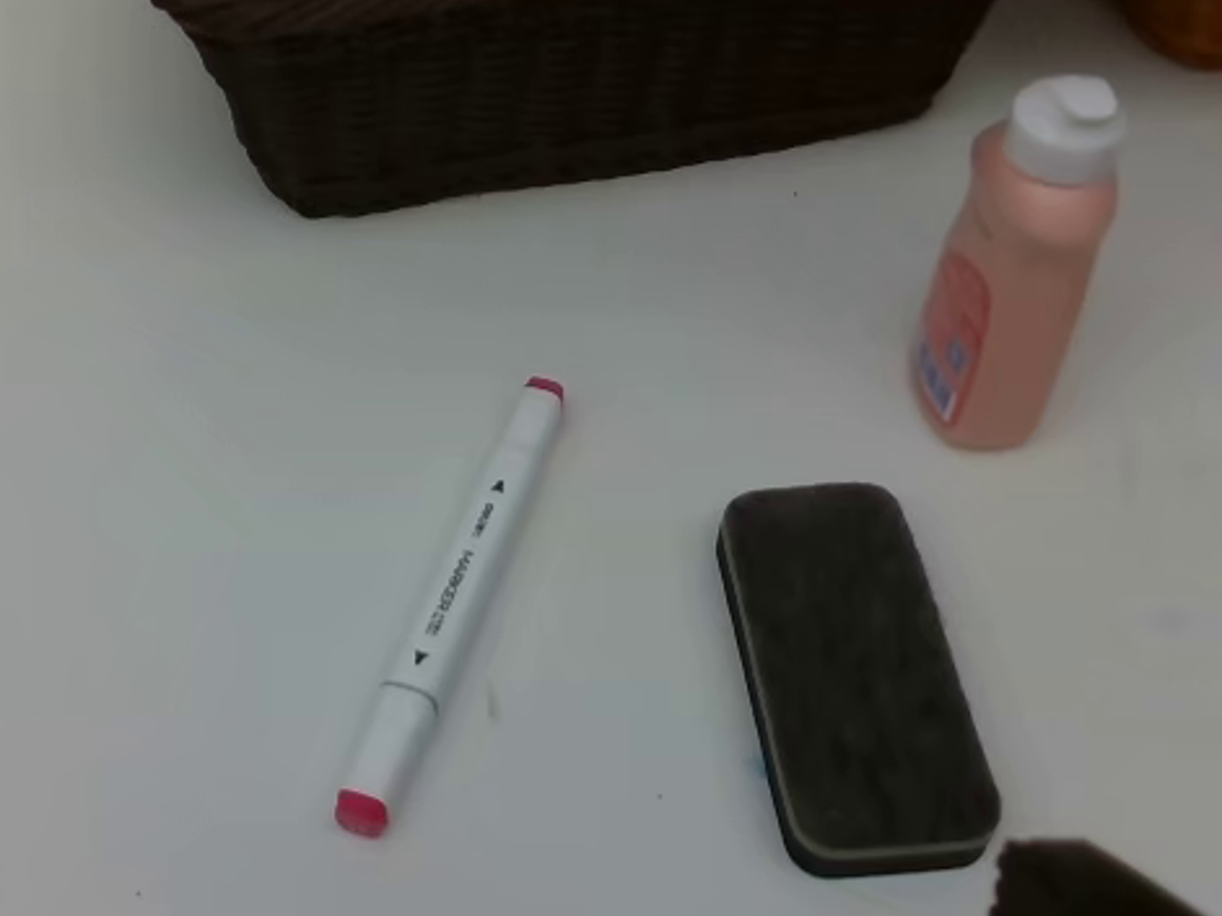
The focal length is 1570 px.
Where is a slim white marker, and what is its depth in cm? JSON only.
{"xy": [452, 600], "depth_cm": 45.0}
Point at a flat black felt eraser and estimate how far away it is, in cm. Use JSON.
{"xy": [860, 678], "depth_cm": 42.2}
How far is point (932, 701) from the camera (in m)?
0.417
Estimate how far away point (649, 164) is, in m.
0.561
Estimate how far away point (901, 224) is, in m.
0.550
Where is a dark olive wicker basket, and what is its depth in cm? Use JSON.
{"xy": [629, 68], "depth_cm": 51.4}
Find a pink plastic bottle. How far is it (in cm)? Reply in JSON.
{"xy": [1015, 276], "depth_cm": 42.9}
